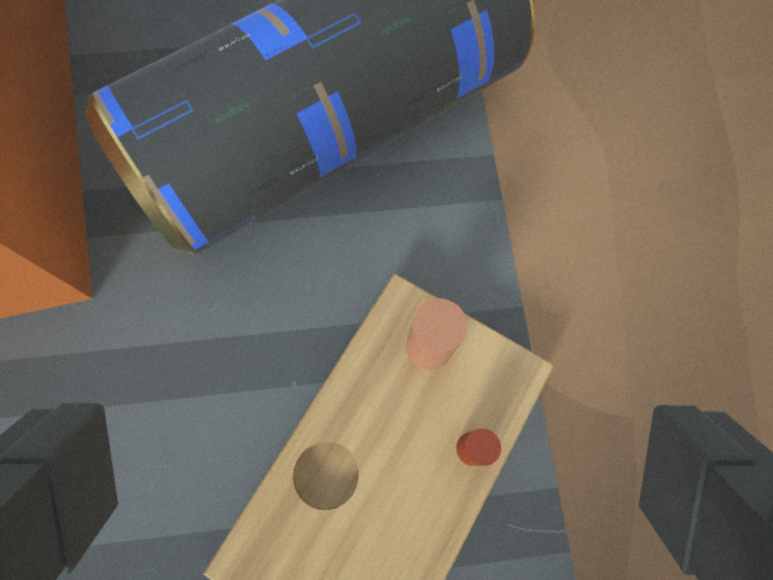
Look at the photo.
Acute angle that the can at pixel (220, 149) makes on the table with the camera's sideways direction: 34 deg
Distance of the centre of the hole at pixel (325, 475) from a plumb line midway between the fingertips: 15 millimetres
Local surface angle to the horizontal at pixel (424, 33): 37 deg
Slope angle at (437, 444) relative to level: 0 deg
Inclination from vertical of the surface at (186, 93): 87 deg
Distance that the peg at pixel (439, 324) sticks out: 28 millimetres
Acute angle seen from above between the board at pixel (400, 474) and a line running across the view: 59 deg
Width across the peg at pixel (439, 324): 14 millimetres
